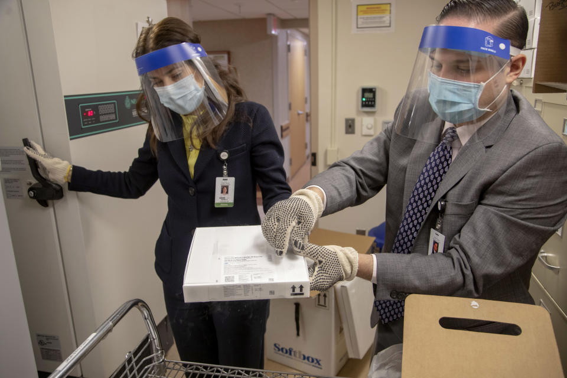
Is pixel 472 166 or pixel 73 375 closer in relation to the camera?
pixel 472 166

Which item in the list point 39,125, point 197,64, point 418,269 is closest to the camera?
point 418,269

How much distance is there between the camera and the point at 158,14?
2230 mm

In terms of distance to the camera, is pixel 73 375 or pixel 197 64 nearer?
pixel 197 64

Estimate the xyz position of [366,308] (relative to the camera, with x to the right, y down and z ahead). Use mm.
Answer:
(428, 614, 2141)

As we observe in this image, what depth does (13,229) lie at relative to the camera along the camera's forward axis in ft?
5.97

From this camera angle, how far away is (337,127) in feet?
9.66

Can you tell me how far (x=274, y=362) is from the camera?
2.33 m

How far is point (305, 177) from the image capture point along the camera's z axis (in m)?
6.73

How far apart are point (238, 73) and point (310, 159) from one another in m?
1.52

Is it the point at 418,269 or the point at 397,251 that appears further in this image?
the point at 397,251

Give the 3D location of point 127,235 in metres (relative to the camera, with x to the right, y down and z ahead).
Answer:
(-0.78, 0.23, 2.09)

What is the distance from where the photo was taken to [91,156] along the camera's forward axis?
1.80 metres

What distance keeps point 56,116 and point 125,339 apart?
1150mm

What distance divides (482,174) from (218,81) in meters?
0.87

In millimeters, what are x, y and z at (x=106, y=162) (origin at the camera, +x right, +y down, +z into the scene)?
(-810, -123, 1899)

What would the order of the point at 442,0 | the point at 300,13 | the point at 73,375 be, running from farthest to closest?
the point at 300,13 → the point at 442,0 → the point at 73,375

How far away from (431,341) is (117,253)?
166cm

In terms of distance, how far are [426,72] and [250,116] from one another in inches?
23.5

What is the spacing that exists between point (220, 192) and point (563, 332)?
3.81 ft

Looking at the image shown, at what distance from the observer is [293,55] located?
21.8 feet

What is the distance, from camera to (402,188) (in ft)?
3.66

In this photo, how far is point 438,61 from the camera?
38.8 inches
